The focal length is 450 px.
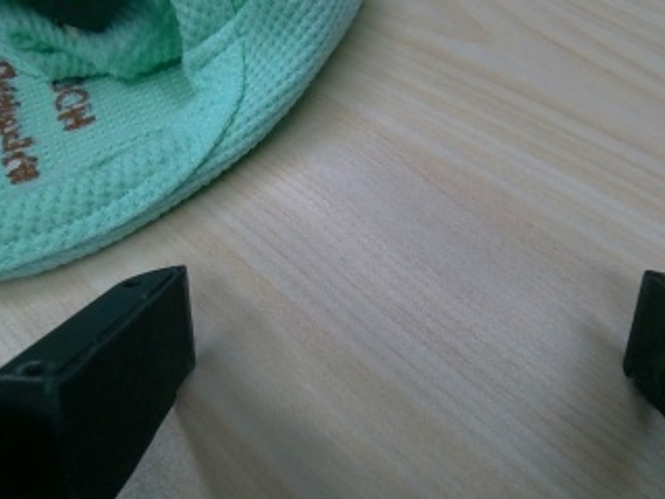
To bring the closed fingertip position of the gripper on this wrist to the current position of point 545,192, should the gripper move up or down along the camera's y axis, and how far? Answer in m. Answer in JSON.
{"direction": "up", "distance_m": 0.021}

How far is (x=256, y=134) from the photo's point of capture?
118 millimetres

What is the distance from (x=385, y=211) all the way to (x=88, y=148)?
8.3cm

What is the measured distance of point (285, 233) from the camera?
112mm

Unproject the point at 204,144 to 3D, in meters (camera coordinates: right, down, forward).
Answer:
(-0.032, -0.026, 0.115)

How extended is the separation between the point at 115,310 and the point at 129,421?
1.5 centimetres

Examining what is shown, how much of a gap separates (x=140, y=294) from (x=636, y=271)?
4.14 inches

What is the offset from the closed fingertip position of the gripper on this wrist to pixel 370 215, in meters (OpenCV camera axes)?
(-0.007, -0.015, 0.001)

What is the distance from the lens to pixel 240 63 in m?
0.118

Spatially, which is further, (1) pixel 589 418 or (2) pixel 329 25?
(2) pixel 329 25

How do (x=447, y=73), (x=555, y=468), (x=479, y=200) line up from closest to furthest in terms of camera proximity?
(x=555, y=468) < (x=479, y=200) < (x=447, y=73)

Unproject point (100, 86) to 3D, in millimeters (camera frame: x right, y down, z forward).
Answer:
(-68, -48, 137)

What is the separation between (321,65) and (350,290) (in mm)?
64

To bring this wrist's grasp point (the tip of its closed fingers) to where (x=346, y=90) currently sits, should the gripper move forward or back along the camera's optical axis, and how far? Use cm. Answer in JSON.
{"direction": "forward", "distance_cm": 2.1}

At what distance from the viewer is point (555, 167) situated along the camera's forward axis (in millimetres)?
116

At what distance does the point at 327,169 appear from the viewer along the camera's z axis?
120mm

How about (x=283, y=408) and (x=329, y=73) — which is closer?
(x=283, y=408)

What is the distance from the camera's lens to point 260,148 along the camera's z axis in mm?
125

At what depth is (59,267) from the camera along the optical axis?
112 millimetres

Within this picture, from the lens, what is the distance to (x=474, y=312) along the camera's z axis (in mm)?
99

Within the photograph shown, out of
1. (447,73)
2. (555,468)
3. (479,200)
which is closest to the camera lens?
(555,468)

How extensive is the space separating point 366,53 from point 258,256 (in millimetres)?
75

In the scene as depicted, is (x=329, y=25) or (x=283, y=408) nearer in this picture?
(x=283, y=408)

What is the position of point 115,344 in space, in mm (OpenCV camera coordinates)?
(-27, 12, 59)

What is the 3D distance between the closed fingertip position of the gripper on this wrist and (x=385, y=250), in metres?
0.008

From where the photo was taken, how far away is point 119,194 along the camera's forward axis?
117 mm
